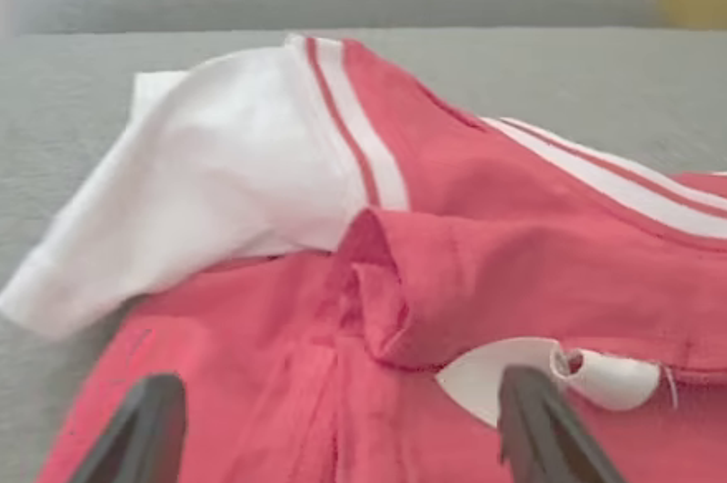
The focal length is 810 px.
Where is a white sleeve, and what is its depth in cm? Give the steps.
Pixel: (224, 184)
Opposite edges: (132, 103), (189, 275)
Apparent size = √((189 - 132)² + (275 - 103)²) = 181 px
Actual size ≈ 4.6 cm
Depth = focal length × actual size / apparent size = 810 × 4.6 / 181 = 20.6 cm
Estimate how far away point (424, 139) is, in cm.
24.2
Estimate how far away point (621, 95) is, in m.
0.383
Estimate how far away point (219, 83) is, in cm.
21.8
